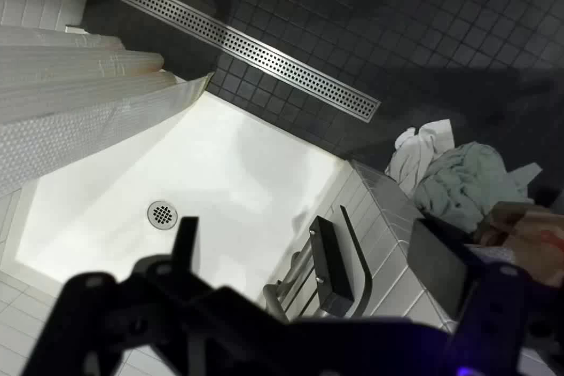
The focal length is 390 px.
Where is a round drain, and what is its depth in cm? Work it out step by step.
Pixel: (162, 214)
Opposite edges: (152, 225), (172, 205)
Size in the image = sqrt((172 - 152)^2 + (225 - 205)^2) = 28 px
Actual size ≈ 11.0 cm
Depth = focal length * actual size / size in the image = 390 * 11.0 / 28 = 153.2 cm
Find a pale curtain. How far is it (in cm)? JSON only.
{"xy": [24, 117], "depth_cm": 44.9}
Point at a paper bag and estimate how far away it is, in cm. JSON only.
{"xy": [543, 241], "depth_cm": 95.2}
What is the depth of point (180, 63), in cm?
126.2
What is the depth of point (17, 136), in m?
0.451
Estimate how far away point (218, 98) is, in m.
1.307
